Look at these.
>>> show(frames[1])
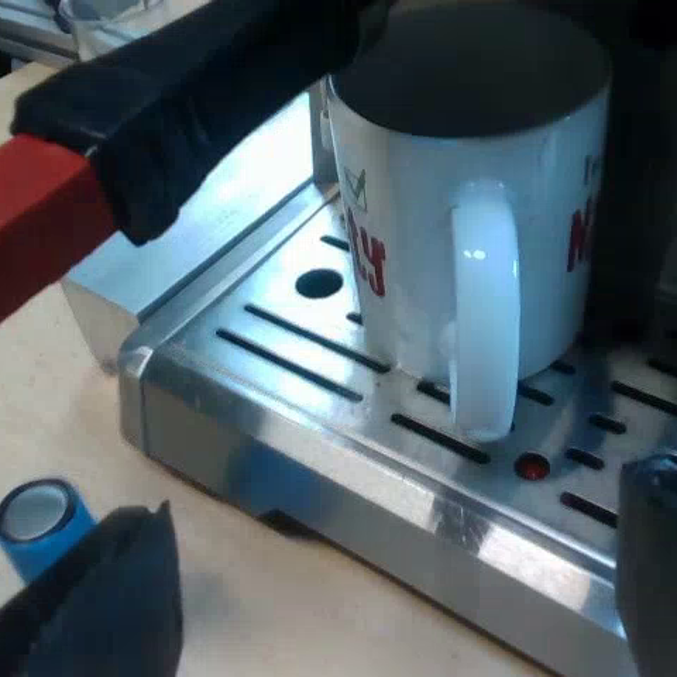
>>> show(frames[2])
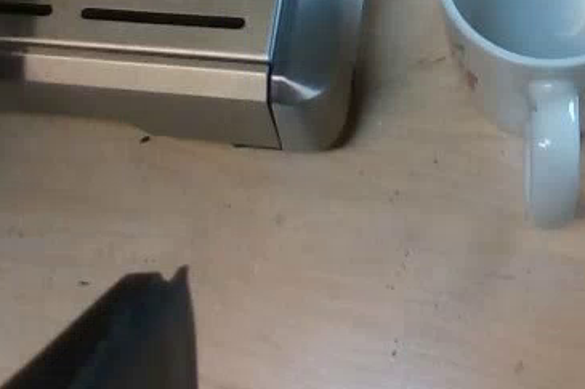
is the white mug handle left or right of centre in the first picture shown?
right
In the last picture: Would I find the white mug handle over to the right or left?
right
